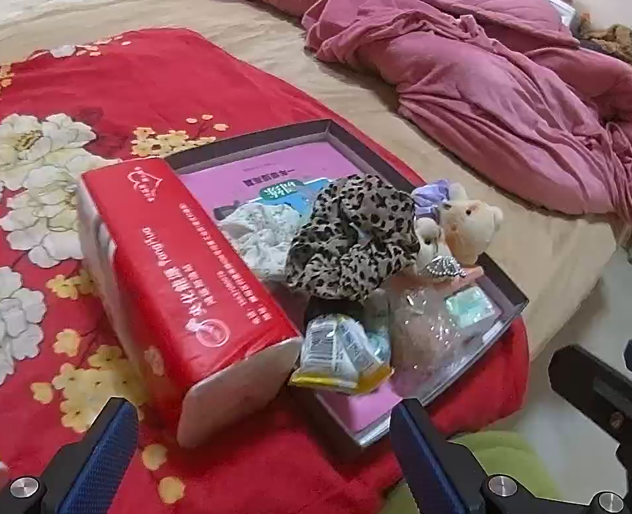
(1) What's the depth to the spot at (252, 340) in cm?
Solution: 19.5 centimeters.
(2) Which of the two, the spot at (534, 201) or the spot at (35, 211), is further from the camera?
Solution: The spot at (534, 201).
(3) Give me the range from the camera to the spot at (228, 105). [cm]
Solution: 50.1 centimeters.
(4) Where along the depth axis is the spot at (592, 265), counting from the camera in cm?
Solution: 54.7 centimeters.
